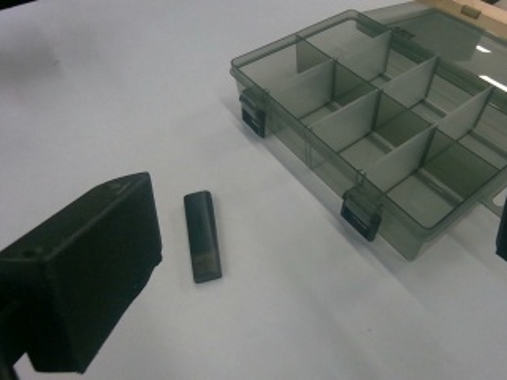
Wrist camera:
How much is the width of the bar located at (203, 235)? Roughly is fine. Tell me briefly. The bar located at (203, 235) measures 16 mm across.
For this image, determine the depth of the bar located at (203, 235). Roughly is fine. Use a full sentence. The camera sees the bar located at (203, 235) at a depth of 211 mm.
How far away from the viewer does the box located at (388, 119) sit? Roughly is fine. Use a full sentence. Seen from the camera, the box located at (388, 119) lies at a depth of 250 mm.
